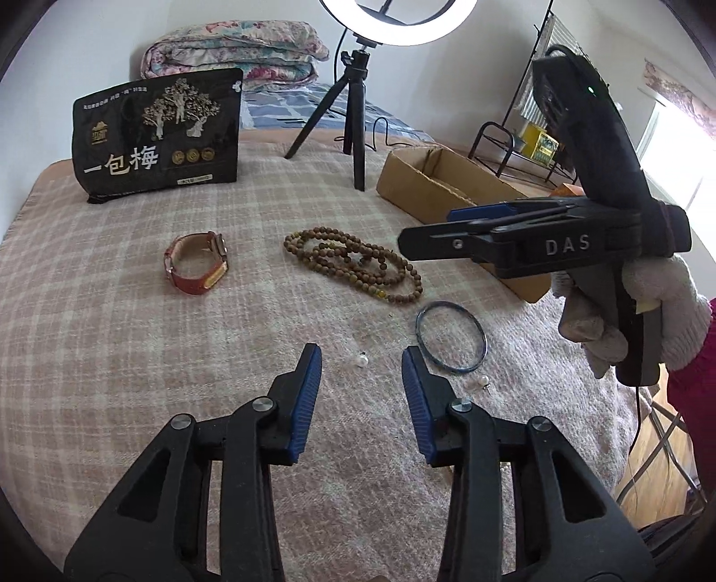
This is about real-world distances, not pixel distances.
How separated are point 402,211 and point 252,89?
94.8 cm

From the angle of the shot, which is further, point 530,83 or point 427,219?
point 530,83

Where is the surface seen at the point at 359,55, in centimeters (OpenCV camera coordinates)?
(0.0, -30.1, 27.5)

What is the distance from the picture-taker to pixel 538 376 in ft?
0.70

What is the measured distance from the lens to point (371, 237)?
0.957 feet

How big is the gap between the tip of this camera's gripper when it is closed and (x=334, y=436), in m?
0.06

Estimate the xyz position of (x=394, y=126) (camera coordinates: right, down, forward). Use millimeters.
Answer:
(109, -481, 754)

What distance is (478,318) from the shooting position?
0.24m

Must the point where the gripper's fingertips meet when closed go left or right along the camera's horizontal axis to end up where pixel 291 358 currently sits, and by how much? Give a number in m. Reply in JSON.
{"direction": "left", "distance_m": 0.045}

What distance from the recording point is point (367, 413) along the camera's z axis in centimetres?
16.4

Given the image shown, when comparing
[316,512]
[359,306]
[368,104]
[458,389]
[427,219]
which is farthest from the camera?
[368,104]

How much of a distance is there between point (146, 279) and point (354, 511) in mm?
231

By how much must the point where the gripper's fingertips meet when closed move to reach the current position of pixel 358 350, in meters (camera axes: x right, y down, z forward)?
(0.000, 0.014, 0.064)

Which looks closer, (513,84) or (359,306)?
(359,306)

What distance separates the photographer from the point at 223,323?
0.591 ft

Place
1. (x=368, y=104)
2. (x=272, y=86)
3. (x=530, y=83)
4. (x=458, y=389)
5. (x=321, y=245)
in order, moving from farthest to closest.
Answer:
(x=530, y=83)
(x=368, y=104)
(x=272, y=86)
(x=321, y=245)
(x=458, y=389)

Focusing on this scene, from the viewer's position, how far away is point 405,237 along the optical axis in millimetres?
147

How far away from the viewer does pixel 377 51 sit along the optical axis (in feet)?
4.07

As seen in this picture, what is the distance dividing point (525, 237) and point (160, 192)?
36.7cm

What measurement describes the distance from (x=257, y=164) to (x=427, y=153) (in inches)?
10.39

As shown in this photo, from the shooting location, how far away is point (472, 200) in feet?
1.40

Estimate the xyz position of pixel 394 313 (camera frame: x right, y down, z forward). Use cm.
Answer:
(2.9, 2.5, 22.6)

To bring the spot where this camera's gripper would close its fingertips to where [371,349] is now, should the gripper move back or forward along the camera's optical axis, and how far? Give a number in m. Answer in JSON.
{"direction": "forward", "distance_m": 0.067}

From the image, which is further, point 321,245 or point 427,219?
point 427,219

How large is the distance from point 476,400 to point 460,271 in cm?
14.6

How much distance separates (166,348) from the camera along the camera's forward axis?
0.15 metres

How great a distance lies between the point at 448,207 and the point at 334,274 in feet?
0.50
